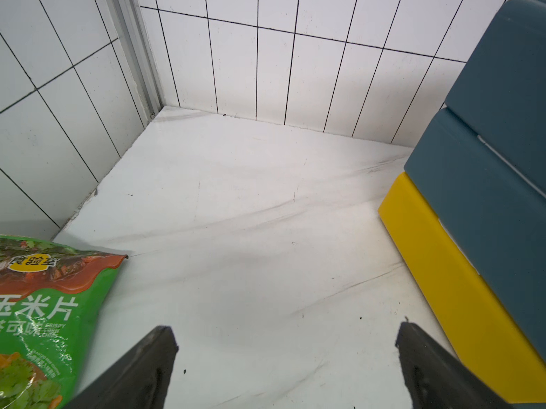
From the hand's current position, the green snack bag located at (18, 291) is to the left.
The remaining forward travel before the fingers are even with the green snack bag located at (18, 291) is 6.8 cm.
